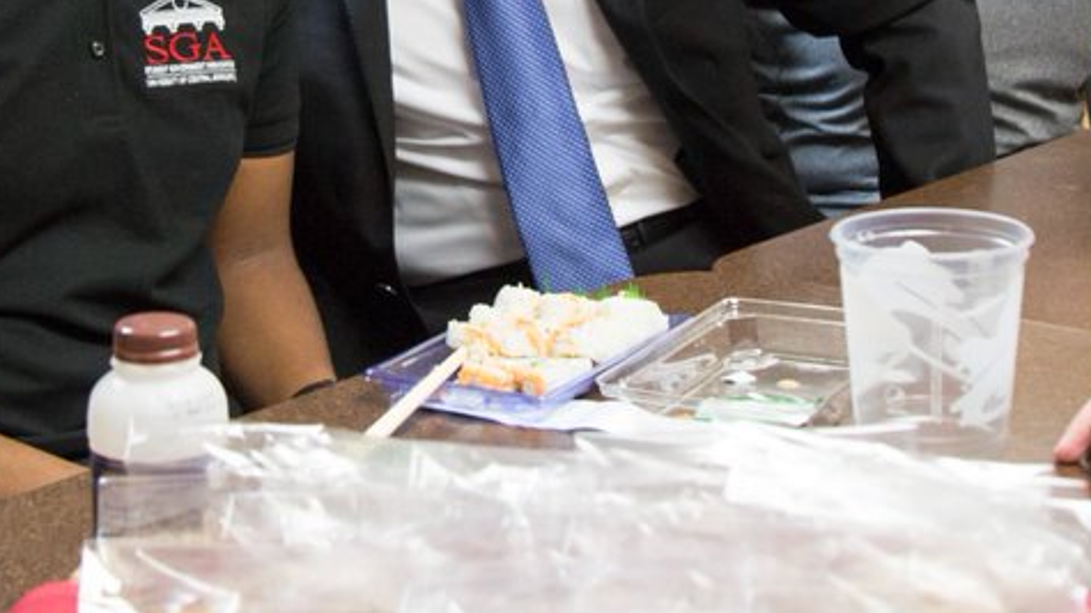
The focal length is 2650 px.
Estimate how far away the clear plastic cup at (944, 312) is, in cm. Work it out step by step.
Edge pixels: (939, 208), (941, 437)
Actual size ~ 13.2 cm
Size in the image = sqrt((941 - 939)**2 + (437 - 208)**2) = 229 px
Distance from the camera = focal length * actual size / size in the image = 2650 * 13.2 / 229 = 152.8 cm
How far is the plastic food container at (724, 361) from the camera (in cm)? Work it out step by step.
Edge pixels: (599, 378), (849, 397)
Actual size ~ 15.4 cm
Size in the image = sqrt((849 - 599)**2 + (397 - 378)**2) = 251 px
Distance from the camera = focal length * actual size / size in the image = 2650 * 15.4 / 251 = 162.6 cm
